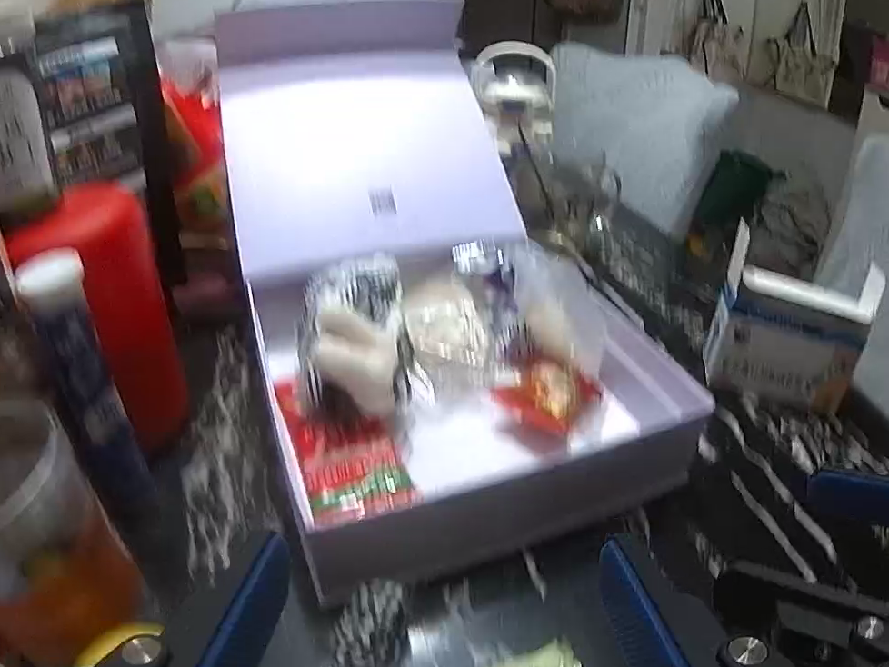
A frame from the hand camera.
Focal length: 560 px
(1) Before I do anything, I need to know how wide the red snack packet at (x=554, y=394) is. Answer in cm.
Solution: 4.3 centimetres
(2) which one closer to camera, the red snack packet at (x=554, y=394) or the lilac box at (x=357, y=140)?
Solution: the red snack packet
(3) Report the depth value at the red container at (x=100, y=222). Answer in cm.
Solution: 23.8 centimetres
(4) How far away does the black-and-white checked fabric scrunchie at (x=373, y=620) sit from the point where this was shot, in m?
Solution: 0.210 metres
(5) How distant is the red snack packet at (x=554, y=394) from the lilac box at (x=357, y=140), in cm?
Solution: 25.9 centimetres
